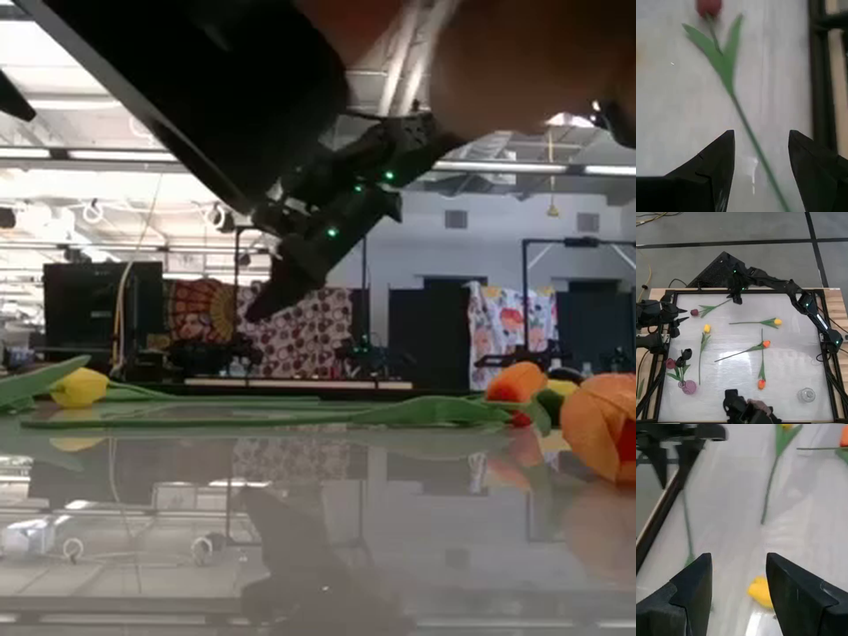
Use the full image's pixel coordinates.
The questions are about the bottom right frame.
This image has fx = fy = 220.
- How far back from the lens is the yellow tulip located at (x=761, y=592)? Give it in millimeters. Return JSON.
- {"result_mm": 323}
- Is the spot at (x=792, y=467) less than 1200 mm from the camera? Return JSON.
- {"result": true}
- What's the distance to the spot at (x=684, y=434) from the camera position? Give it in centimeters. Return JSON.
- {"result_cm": 31.7}
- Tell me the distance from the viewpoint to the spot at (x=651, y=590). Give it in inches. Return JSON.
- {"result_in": 15.2}
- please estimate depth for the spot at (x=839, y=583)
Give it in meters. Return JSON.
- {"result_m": 0.339}
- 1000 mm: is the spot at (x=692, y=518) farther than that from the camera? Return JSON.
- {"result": false}
